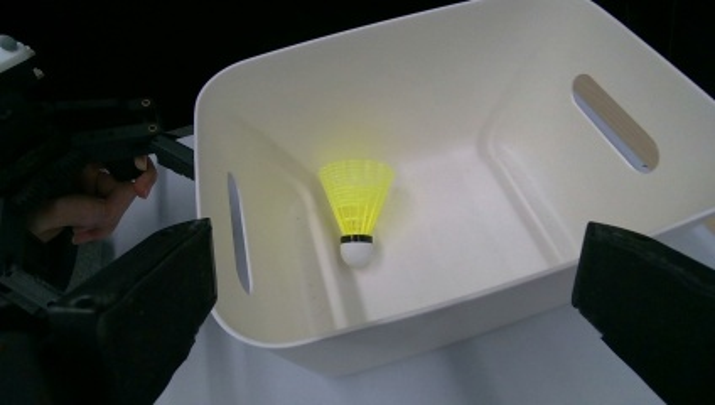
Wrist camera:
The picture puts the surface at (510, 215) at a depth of 31.5 centimetres.
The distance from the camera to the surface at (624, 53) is 21.8 centimetres.
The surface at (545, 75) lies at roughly 28.3 centimetres from the camera.
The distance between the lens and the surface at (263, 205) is 28.0 centimetres.
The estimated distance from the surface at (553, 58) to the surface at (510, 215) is 12.7 centimetres.
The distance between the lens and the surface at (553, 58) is 27.2 centimetres.
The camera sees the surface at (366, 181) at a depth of 31.6 centimetres.
